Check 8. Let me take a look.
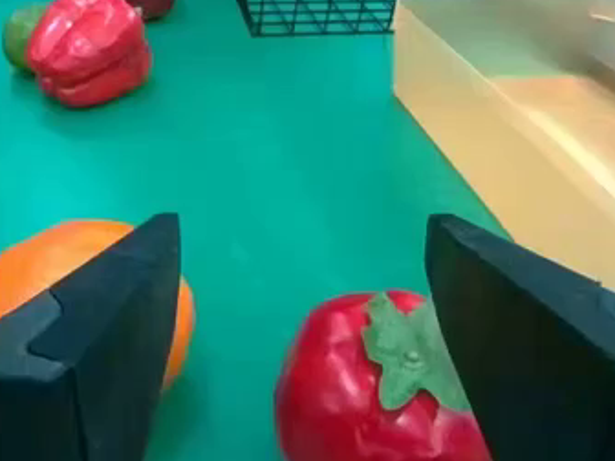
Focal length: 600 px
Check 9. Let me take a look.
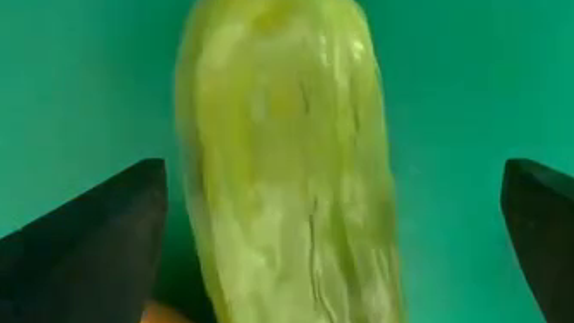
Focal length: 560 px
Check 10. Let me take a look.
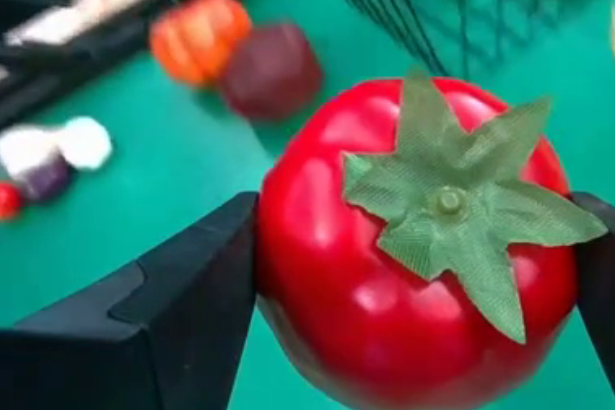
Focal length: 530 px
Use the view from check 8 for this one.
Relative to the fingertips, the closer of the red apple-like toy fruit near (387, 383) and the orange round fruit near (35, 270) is the red apple-like toy fruit.
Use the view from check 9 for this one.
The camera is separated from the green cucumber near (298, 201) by 4.3 in.
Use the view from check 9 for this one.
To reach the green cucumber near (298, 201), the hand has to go left.
